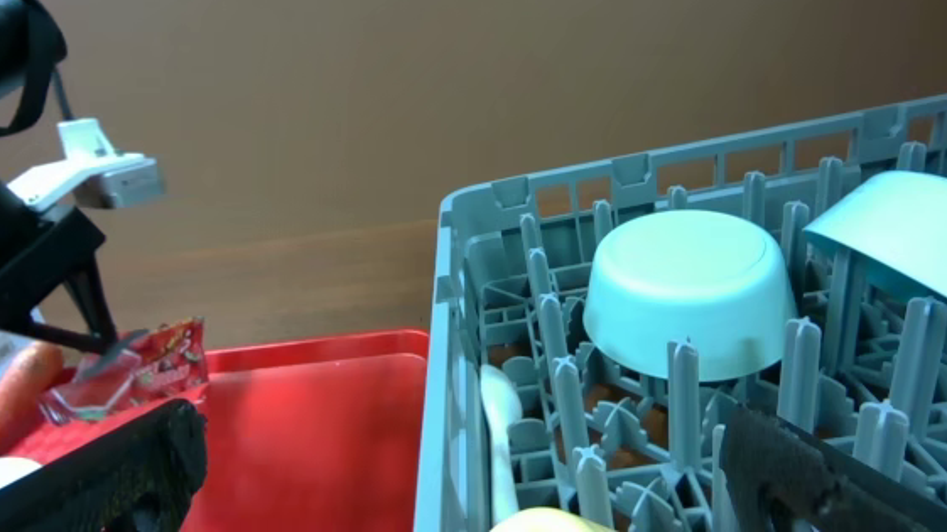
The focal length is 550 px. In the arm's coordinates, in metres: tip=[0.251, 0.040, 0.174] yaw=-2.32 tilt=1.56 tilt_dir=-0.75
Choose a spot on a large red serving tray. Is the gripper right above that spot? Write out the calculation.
Large red serving tray: at (311, 402)
Spot straight below the gripper: below the image
Offset right in the image ≈ -0.151 m
Offset up in the image ≈ 0.230 m
Image right, in the arm's axes = (cos(yaw), sin(yaw)) = (cos(-2.32), sin(-2.32)) = (-0.681, -0.732)
Image up, in the arm's axes = (-sin(yaw), cos(yaw)) = (0.732, -0.681)
Move = offset right × image right + offset up × image up = -0.151 × (-0.681, -0.732) + 0.230 × (0.732, -0.681) = (0.271, -0.046) m
New position = tip + move = (0.251, 0.040) + (0.271, -0.046) = (0.522, -0.006) m
Length of the move = √(0.271² + (-0.046)²) = 0.275 m
Lined up (within 0.02 m)? 0.275 ≥ 0.02, so no
